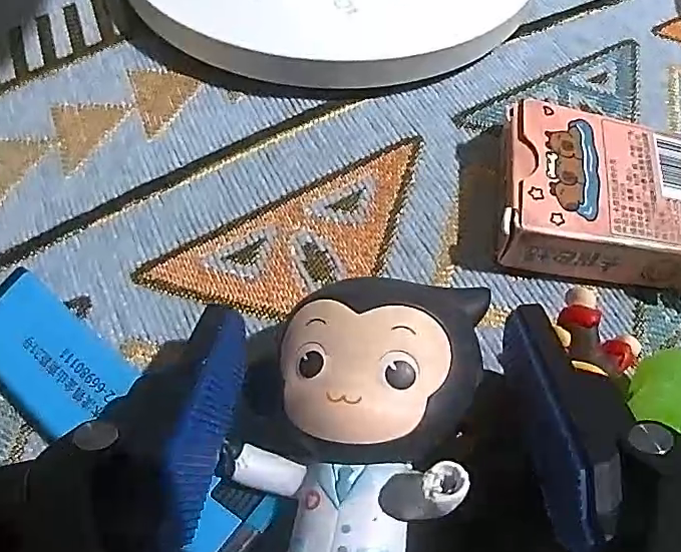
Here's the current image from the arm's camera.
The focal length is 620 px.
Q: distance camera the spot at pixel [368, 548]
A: 0.099m
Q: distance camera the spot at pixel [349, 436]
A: 0.101m
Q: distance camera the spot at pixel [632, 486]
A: 0.073m
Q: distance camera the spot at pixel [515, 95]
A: 0.179m
